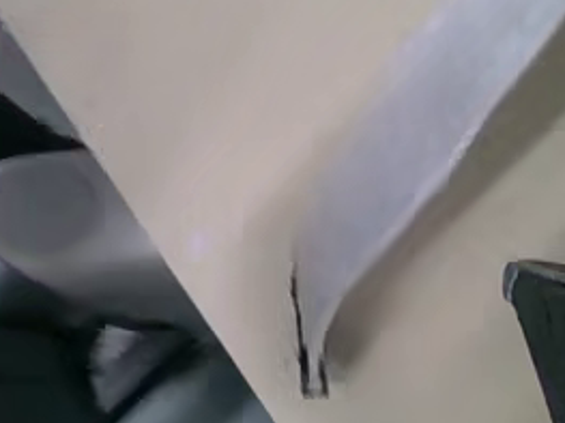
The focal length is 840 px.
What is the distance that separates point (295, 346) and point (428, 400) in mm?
28

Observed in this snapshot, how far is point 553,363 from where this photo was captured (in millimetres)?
100

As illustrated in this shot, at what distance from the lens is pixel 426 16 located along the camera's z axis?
17.4 cm

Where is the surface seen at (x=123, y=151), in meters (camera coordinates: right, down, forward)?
(-0.041, -0.015, 0.211)

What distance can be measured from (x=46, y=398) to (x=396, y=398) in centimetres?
21.9

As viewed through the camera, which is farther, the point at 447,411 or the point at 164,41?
the point at 164,41

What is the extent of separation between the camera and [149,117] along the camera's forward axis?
21.0 cm

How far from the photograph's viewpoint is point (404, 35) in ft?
0.577

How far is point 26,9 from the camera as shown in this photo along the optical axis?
0.250 meters

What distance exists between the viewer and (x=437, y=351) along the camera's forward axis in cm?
15.5

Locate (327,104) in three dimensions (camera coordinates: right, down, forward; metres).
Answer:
(0.009, -0.023, 0.182)

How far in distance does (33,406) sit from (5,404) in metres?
0.013

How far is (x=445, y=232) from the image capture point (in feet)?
0.529

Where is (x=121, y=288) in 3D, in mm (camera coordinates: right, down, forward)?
(-79, 38, 403)

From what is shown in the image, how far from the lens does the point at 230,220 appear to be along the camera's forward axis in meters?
0.187

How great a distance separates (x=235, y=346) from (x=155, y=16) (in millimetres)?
93

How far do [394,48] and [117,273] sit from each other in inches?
9.98

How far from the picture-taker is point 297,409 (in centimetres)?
16.5

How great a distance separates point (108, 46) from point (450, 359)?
0.416ft
